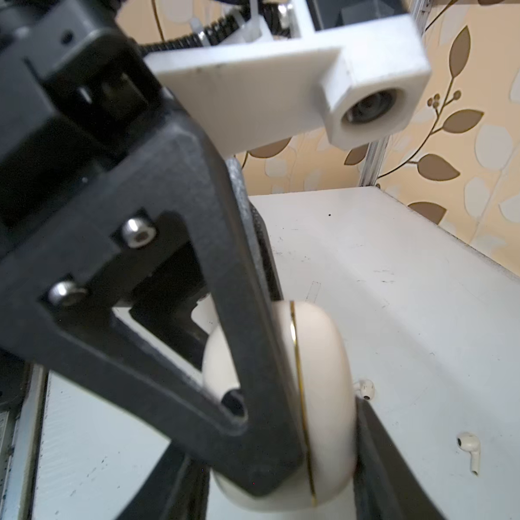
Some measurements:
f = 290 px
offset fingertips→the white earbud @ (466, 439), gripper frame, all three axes 0.178 m right / 0.183 m down / 0.107 m forward
